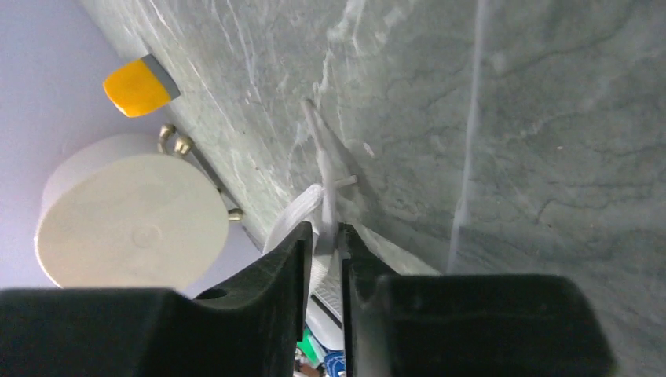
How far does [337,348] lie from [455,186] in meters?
0.123

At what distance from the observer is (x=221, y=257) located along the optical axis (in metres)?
0.819

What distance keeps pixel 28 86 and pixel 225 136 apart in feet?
1.702

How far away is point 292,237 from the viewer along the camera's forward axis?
0.391 feet

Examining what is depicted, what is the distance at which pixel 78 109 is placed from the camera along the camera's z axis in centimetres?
60.1

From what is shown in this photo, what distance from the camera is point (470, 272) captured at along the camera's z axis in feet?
0.342

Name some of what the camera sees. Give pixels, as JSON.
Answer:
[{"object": "blurred laces", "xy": [320, 157]}]

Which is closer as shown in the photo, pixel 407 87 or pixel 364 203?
pixel 407 87

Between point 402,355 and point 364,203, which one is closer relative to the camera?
point 402,355

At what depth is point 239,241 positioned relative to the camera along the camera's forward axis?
0.837 meters

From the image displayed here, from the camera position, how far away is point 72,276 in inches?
18.02

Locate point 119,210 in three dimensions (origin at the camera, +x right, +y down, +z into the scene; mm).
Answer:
(-303, 33, 467)

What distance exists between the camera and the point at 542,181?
0.063m

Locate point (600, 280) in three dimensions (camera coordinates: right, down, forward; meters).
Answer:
(0.051, 0.018, 0.066)

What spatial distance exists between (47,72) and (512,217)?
750 mm

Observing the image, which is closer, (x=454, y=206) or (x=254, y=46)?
(x=454, y=206)

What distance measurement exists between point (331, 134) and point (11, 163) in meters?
0.710

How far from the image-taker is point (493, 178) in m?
0.072
